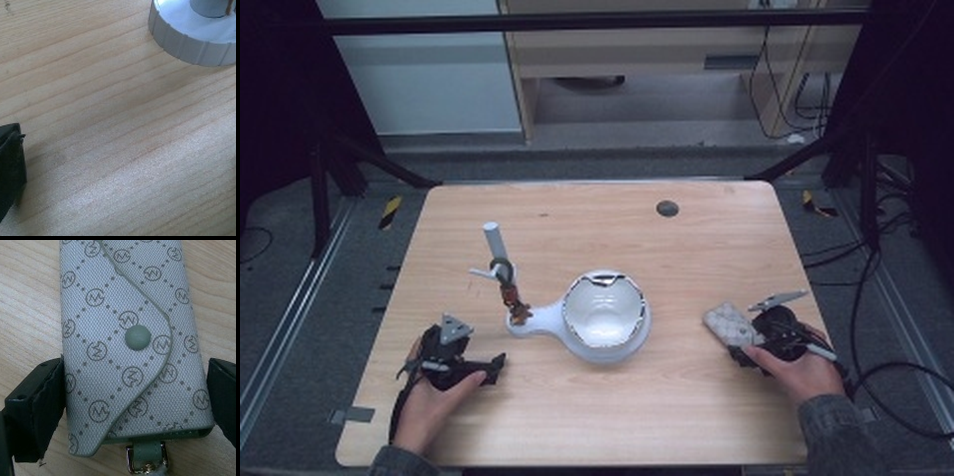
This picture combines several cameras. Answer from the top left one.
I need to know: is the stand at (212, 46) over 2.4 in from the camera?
yes
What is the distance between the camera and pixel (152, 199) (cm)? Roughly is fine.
9 cm
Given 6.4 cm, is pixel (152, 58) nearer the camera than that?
no
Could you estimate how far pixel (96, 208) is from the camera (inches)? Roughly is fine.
4 in
